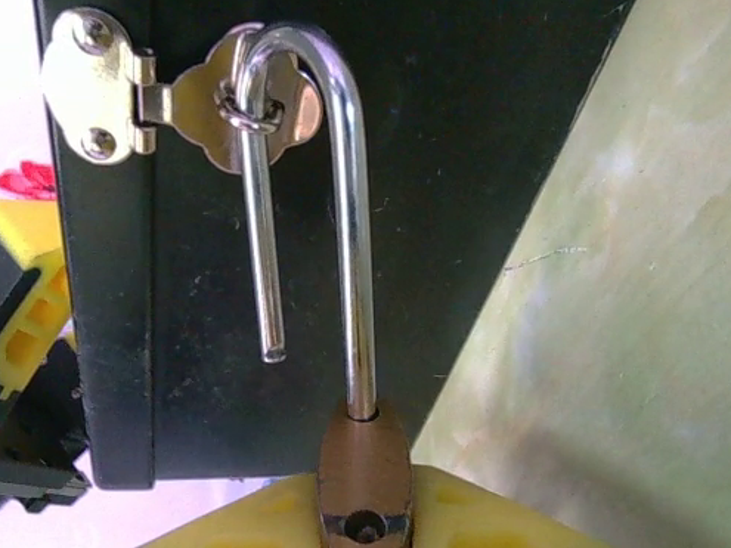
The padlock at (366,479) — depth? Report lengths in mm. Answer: Roughly 75 mm
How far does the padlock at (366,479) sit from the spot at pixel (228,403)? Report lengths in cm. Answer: Roughly 7.8 cm
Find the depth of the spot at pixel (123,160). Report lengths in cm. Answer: Roughly 9.1 cm
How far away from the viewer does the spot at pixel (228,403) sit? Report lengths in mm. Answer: Roughly 144 mm
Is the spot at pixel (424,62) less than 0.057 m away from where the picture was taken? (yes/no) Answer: No
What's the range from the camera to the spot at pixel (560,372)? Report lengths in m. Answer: Roughly 0.102 m
